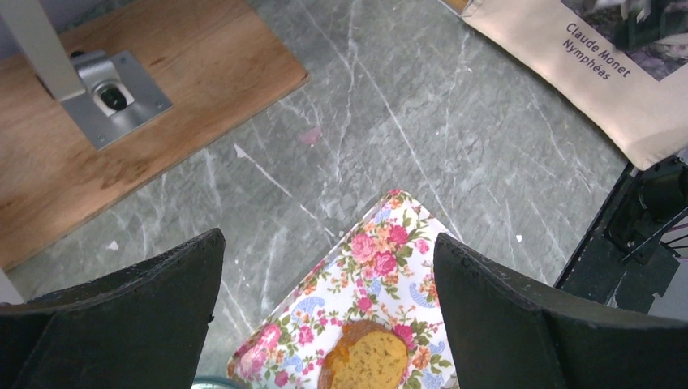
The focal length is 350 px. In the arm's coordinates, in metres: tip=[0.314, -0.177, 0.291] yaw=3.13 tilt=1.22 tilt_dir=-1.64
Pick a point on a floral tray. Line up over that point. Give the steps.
Floral tray: pixel (381, 243)
Spot straight below the gripper: (302, 286)
Offset right in the picture ≈ 0.095 m
Offset up in the picture ≈ 0.055 m
Picture right, in the arm's axes = (cos(yaw), sin(yaw)) = (cos(3.13), sin(3.13)) = (-1.000, 0.012)
Picture up, in the arm's axes = (-sin(yaw), cos(yaw)) = (-0.012, -1.000)
Move = offset right × picture right + offset up × picture up = 0.095 × (-1.000, 0.012) + 0.055 × (-0.012, -1.000) = (-0.096, -0.054) m
Target = tip + move = (0.314, -0.177) + (-0.096, -0.054) = (0.218, -0.231) m
Length of the move = √((-0.096)² + (-0.054)²) = 0.110 m
Lined up to begin with (within 0.02 m)? 0.110 ≥ 0.02, so no
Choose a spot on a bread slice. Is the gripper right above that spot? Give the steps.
Bread slice: pixel (369, 361)
Spot straight below the gripper: (302, 286)
Offset right in the picture ≈ 0.074 m
Offset up in the picture ≈ -0.077 m
Picture right, in the arm's axes = (cos(yaw), sin(yaw)) = (cos(3.13), sin(3.13)) = (-1.000, 0.012)
Picture up, in the arm's axes = (-sin(yaw), cos(yaw)) = (-0.012, -1.000)
Move = offset right × picture right + offset up × picture up = 0.074 × (-1.000, 0.012) + (-0.077) × (-0.012, -1.000) = (-0.073, 0.078) m
Target = tip + move = (0.314, -0.177) + (-0.073, 0.078) = (0.241, -0.099) m
Length of the move = √((-0.073)² + 0.078²) = 0.107 m
Lined up (within 0.02 m)? 0.107 ≥ 0.02, so no
